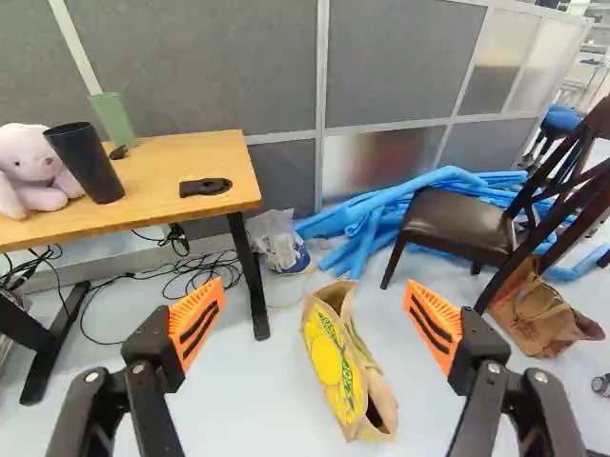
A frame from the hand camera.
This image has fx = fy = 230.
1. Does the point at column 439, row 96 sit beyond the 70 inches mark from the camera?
No
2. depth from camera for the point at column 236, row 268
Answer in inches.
52.4 inches
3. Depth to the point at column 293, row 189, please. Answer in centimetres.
131.2 centimetres
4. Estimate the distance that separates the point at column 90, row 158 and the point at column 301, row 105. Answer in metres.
0.827 metres
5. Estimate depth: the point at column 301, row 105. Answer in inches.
40.8 inches
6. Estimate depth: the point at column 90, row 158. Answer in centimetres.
47.5 centimetres
